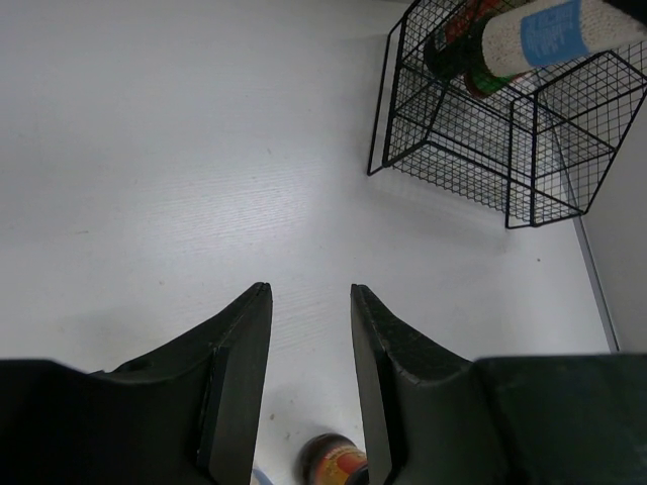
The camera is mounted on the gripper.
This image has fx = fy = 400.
How far away from the viewer does the spot at 626,273 sit?
From where the picture was taken, the spot at 626,273 is about 660 mm away.
How far away from the viewer does the basket at 455,131 sit?
From where the picture was taken, the basket at 455,131 is about 573 mm away.
How far away from the viewer does the red-lidded jar at 334,460 sit?
From where the picture was taken, the red-lidded jar at 334,460 is about 356 mm away.
How far away from the viewer does the spot at 322,118 sit?
From where the picture was taken, the spot at 322,118 is about 484 mm away.
How far away from the viewer does the spot at 248,360 sit?
From where the picture was taken, the spot at 248,360 is about 102 mm away.
How far away from the viewer does the spot at 485,333 sit?
From where the picture was taken, the spot at 485,333 is about 535 mm away.
Is the spot at 475,349 at less than 900 mm from the camera? (yes/no)
Yes
